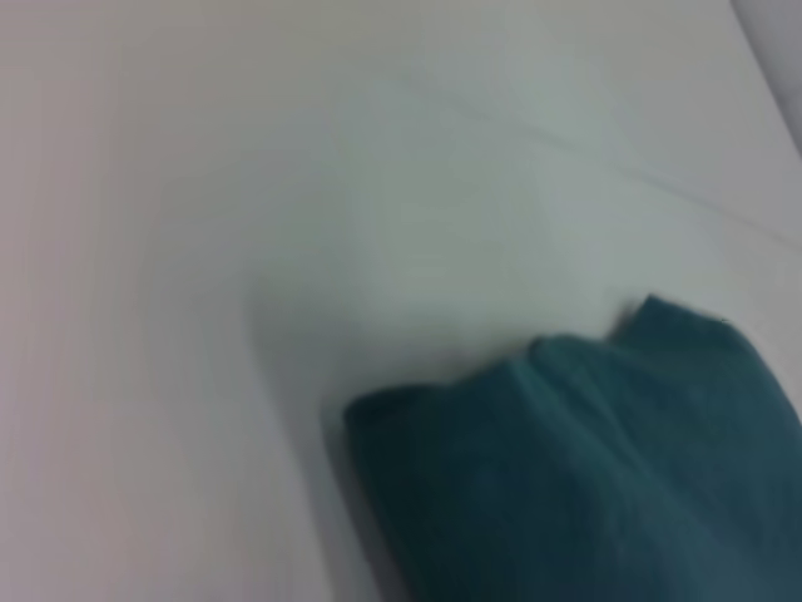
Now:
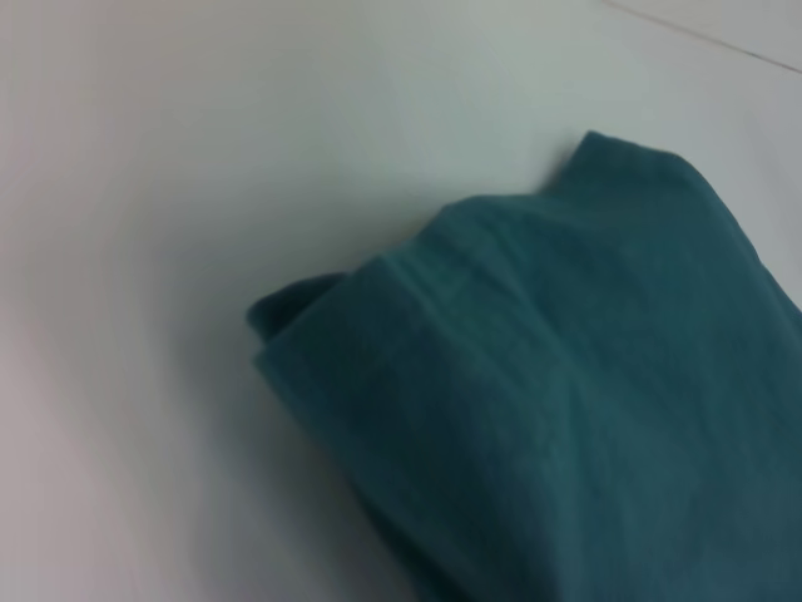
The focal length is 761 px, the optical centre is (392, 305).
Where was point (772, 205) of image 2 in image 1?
[794, 363]
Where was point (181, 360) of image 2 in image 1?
[312, 442]
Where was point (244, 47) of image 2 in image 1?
[372, 180]
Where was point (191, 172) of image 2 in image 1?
[327, 281]
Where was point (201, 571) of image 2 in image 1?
out of view
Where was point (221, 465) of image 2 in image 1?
[339, 541]
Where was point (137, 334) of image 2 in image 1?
[281, 415]
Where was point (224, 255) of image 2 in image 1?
[349, 354]
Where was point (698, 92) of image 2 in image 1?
[730, 254]
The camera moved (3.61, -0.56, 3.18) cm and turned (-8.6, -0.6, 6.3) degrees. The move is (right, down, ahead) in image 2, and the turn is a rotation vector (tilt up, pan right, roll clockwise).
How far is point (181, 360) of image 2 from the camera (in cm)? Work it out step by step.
Same point in image 1: (312, 442)
Lens distortion: small
Without the rotation = (312, 442) rotated by (8.6, 0.6, -6.3) degrees = (330, 334)
Disparity in x = 330 - 181 = 149 px
Pixels from centre = 330 - 392 = -62 px
Depth = (focal length * move right - pixels from centre * move ahead) / disparity = (761 * 3.61 - (-62) * 3.18) / 149 = (2747.21 - (-197.16)) / 149 = 2944.37 / 149 = 19.8 cm
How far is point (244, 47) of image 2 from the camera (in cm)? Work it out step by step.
Same point in image 1: (372, 180)
Lens distortion: small
Without the rotation = (372, 180) rotated by (8.6, 0.6, -6.3) degrees = (359, 62)
Disparity in x = 359 - 244 = 115 px
Pixels from centre = 359 - 392 = -33 px
Depth = (focal length * move right - pixels from centre * move ahead) / disparity = (761 * 3.61 - (-33) * 3.18) / 115 = (2747.21 - (-104.94)) / 115 = 2852.15 / 115 = 24.8 cm
